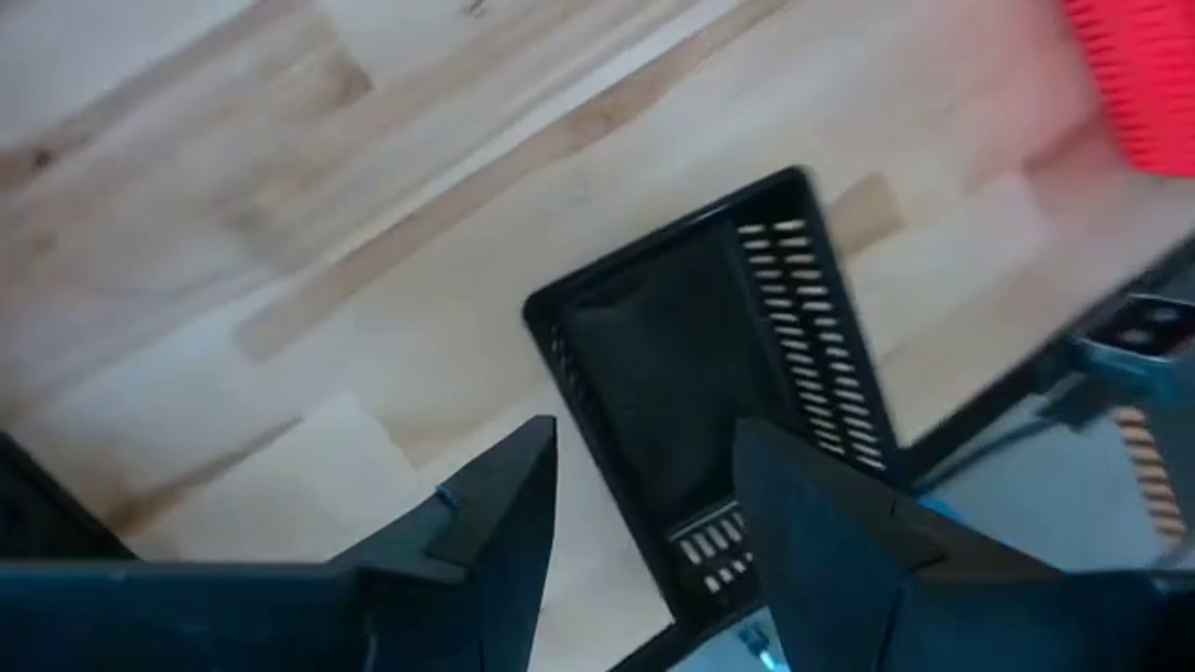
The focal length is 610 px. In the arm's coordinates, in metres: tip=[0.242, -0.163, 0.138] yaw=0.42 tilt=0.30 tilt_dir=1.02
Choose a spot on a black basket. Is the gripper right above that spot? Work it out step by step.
Black basket: pixel (695, 333)
Going straight down, the gripper lands at: (538, 327)
Offset right in the picture: about 0.071 m
Offset up in the picture: about -0.007 m
Picture right, in the arm's axes = (cos(yaw), sin(yaw)) = (cos(0.42), sin(0.42)) = (0.913, 0.408)
Picture up, in the arm's axes = (-sin(yaw), cos(yaw)) = (-0.408, 0.913)
Move = offset right * picture right + offset up * picture up = 0.071 * (0.913, 0.408) + (-0.007) * (-0.408, 0.913) = (0.068, 0.023) m
Goal = tip + move = (0.242, -0.163) + (0.068, 0.023) = (0.310, -0.140) m
Length of the move = sqrt(0.068^2 + 0.023^2) = 0.072 m
Lined up (within 0.02 m)? 0.072 >= 0.02, so no
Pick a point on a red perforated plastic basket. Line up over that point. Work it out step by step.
Red perforated plastic basket: pixel (1134, 30)
Going straight down, the gripper lands at: (538, 327)
Offset right in the picture: about 0.259 m
Offset up in the picture: about 0.124 m
Picture right, in the arm's axes = (cos(yaw), sin(yaw)) = (cos(0.42), sin(0.42)) = (0.913, 0.408)
Picture up, in the arm's axes = (-sin(yaw), cos(yaw)) = (-0.408, 0.913)
Move = offset right * picture right + offset up * picture up = 0.259 * (0.913, 0.408) + 0.124 * (-0.408, 0.913) = (0.186, 0.219) m
Goal = tip + move = (0.242, -0.163) + (0.186, 0.219) = (0.428, 0.056) m
Length of the move = sqrt(0.186^2 + 0.219^2) = 0.287 m
Lined up to begin with (within 0.02 m)? 0.287 >= 0.02, so no
